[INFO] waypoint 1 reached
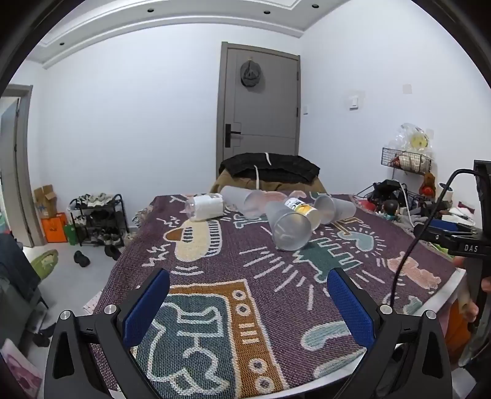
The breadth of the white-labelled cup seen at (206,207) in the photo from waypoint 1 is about 3 inches.
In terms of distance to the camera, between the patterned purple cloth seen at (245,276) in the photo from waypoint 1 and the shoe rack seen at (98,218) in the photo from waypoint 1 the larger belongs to the shoe rack.
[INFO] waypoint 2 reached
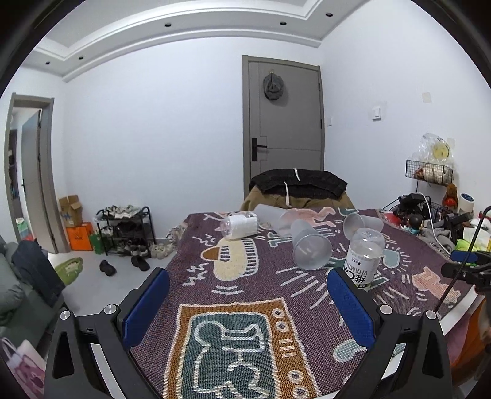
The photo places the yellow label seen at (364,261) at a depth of 10 inches.
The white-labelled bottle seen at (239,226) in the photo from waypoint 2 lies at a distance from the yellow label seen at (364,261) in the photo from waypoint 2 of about 14 inches.
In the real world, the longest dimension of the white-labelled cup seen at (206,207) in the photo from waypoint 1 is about 4 inches.
